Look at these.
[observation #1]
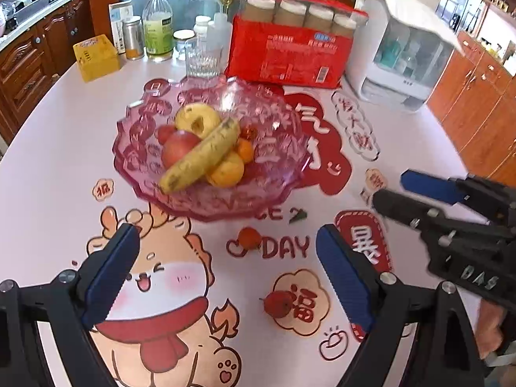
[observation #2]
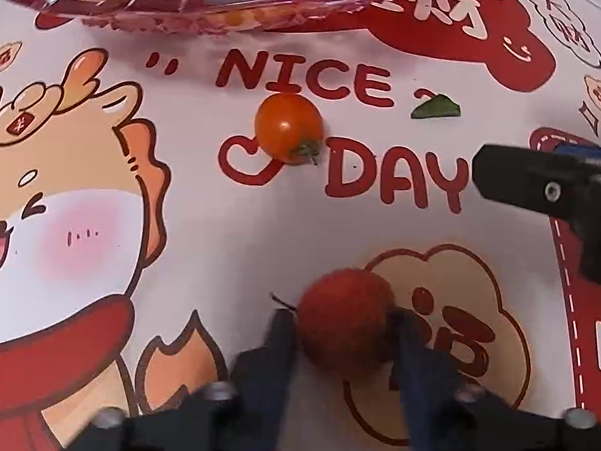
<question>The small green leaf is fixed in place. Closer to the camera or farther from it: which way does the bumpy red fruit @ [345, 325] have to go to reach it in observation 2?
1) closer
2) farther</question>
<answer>2</answer>
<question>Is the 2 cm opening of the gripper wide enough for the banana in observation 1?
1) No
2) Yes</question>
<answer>1</answer>
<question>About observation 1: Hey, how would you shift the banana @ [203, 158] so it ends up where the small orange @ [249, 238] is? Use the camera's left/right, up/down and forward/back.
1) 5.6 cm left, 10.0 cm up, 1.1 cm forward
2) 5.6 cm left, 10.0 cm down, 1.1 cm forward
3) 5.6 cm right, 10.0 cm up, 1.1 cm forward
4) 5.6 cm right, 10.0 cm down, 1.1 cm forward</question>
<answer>4</answer>
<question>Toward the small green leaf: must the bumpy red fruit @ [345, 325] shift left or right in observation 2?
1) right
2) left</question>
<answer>1</answer>
